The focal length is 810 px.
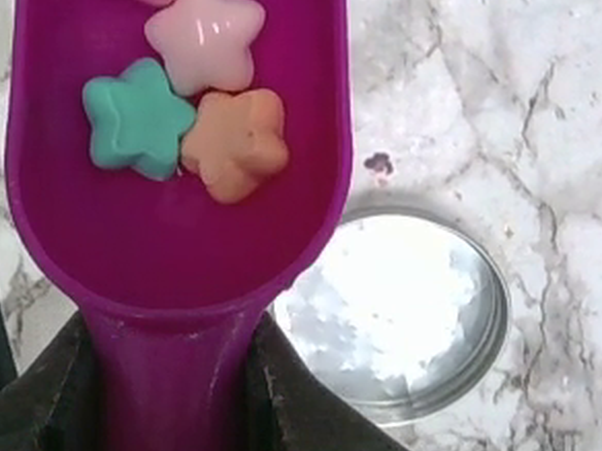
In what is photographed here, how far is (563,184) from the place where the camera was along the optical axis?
28.4 centimetres

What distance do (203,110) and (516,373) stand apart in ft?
0.69

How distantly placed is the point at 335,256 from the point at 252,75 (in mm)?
149

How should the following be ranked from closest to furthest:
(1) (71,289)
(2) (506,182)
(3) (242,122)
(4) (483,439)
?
(1) (71,289)
(3) (242,122)
(2) (506,182)
(4) (483,439)

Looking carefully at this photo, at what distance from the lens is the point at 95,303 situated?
0.12 metres

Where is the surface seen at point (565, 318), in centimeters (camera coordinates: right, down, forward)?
(9.6, 3.4, 30.5)

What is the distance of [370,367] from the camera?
1.011 ft

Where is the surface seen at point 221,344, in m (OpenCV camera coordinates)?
(-0.012, 0.018, 0.120)

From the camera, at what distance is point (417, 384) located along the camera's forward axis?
0.31 meters

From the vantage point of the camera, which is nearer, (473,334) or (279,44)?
(279,44)

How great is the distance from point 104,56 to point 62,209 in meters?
0.03

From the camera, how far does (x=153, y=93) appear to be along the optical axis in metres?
0.14

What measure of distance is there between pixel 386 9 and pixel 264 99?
128 millimetres

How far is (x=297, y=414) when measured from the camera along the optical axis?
95mm

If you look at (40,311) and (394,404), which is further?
(394,404)

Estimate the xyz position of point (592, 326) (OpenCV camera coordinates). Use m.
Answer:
(0.106, 0.037, 0.308)

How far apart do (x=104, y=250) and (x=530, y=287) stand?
20.7cm

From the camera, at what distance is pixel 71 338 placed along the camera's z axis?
12.4cm

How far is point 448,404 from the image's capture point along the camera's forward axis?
1.004 ft

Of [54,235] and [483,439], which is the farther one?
[483,439]

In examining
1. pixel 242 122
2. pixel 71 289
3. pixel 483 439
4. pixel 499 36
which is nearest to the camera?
pixel 71 289

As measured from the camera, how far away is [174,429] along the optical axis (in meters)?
0.12

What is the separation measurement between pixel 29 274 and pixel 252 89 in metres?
0.17
